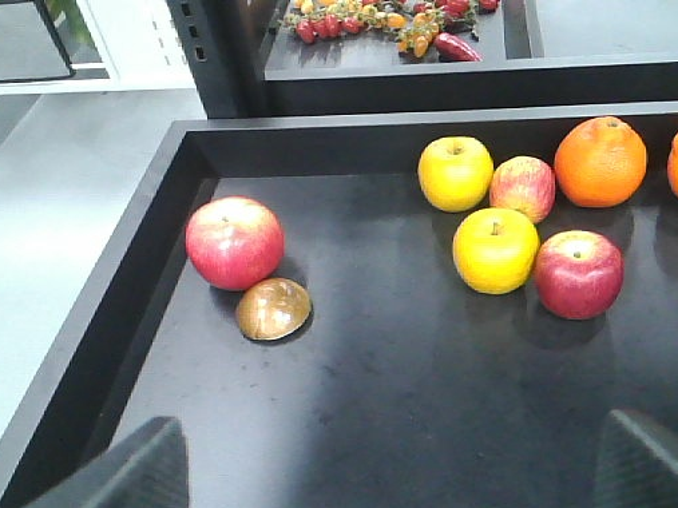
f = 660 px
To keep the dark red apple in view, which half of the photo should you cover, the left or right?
right
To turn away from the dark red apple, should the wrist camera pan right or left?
right
